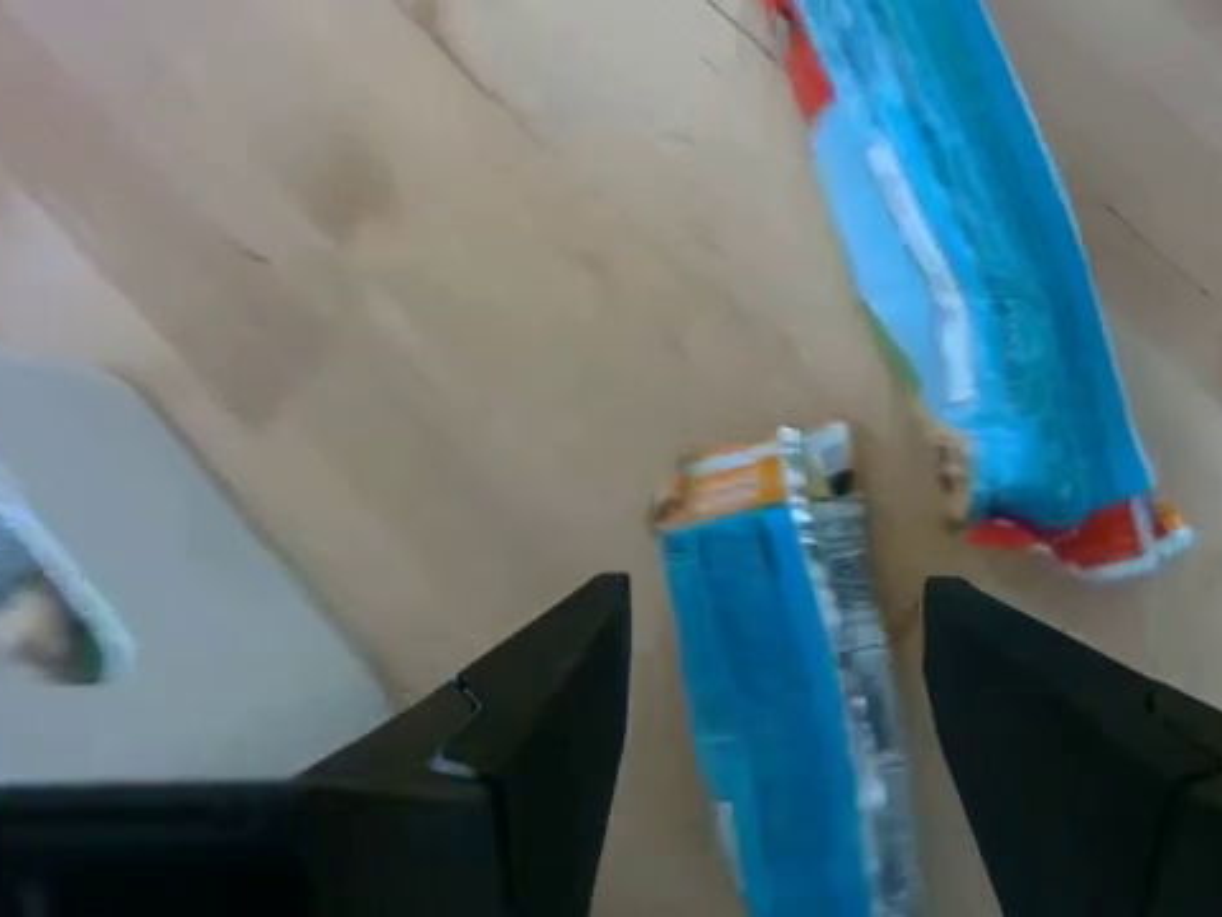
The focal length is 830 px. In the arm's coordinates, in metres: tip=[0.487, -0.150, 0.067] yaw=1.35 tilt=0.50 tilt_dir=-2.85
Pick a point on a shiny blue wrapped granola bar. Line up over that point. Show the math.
Shiny blue wrapped granola bar: at (777, 676)
Going straight down, the gripper lands at: (805, 596)
Error right in the picture ≈ -0.005 m
Error up in the picture ≈ -0.013 m
Picture right, in the arm's axes = (cos(yaw), sin(yaw)) = (cos(1.35), sin(1.35)) = (0.219, 0.976)
Picture up, in the arm's axes = (-sin(yaw), cos(yaw)) = (-0.976, 0.219)
Move = error right * picture right + error up * picture up = -0.005 * (0.219, 0.976) + (-0.013) * (-0.976, 0.219) = (0.012, -0.008) m
Target = tip + move = (0.487, -0.150) + (0.012, -0.008) = (0.499, -0.158) m
Length of the move = sqrt(0.012^2 + (-0.008)^2) = 0.014 m
Lined up to begin with (within 0.02 m)? 0.014 < 0.02, so yes
